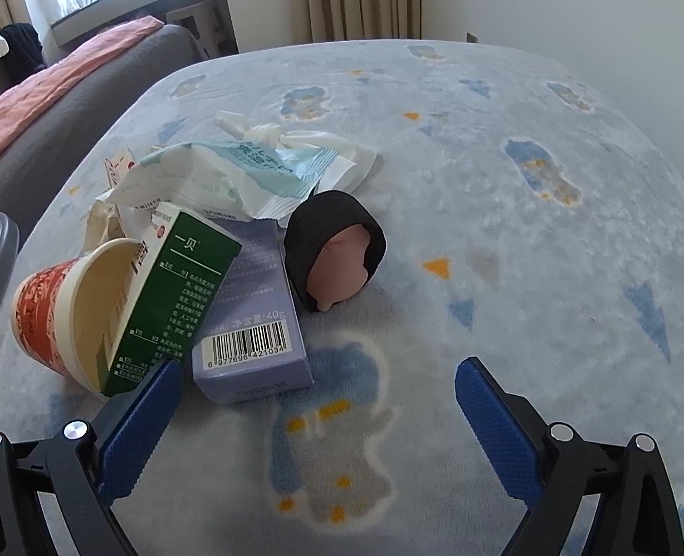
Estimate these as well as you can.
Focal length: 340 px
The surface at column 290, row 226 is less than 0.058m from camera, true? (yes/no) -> No.
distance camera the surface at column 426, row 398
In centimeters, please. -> Looks like 13.8cm.
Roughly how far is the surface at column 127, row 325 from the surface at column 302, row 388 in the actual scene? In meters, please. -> Close to 0.077m.
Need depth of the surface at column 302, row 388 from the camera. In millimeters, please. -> Maybe 143mm.
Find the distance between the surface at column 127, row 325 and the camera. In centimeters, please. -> Somewhere near 10.3cm.
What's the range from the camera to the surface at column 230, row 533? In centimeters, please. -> The depth is 10.4cm.
